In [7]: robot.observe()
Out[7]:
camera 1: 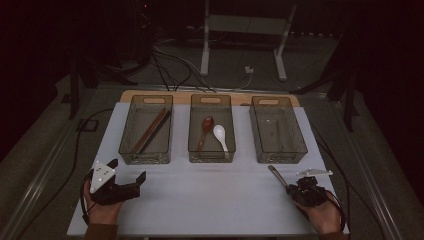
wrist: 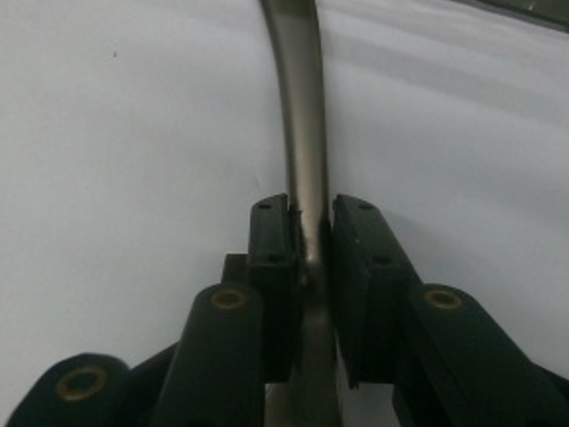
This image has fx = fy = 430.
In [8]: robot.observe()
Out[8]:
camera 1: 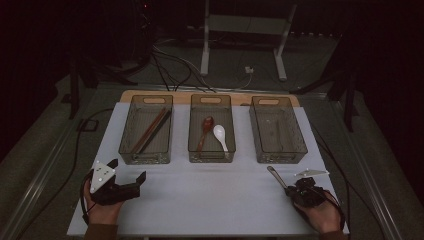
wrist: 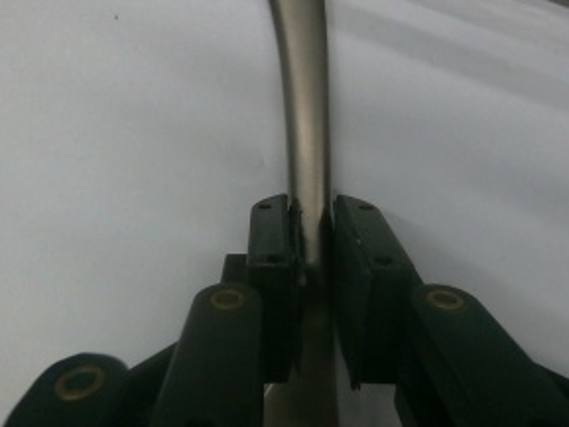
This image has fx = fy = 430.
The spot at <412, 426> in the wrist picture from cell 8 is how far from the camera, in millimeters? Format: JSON {"answer_mm": 69}
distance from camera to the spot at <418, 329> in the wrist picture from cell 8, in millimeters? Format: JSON {"answer_mm": 67}
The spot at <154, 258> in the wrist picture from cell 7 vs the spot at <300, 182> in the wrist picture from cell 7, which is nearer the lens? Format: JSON {"answer": "spot at <300, 182> in the wrist picture from cell 7"}
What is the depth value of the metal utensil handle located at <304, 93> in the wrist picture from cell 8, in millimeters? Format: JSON {"answer_mm": 109}
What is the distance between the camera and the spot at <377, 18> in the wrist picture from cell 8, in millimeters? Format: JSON {"answer_mm": 130}
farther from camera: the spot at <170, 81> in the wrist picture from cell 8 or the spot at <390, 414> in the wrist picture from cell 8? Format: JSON {"answer": "spot at <170, 81> in the wrist picture from cell 8"}
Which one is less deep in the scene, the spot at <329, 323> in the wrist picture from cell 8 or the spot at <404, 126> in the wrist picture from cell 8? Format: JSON {"answer": "spot at <329, 323> in the wrist picture from cell 8"}
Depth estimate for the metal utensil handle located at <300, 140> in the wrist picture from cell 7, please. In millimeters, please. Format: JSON {"answer_mm": 108}
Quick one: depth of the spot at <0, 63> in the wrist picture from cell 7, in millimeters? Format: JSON {"answer_mm": 141}
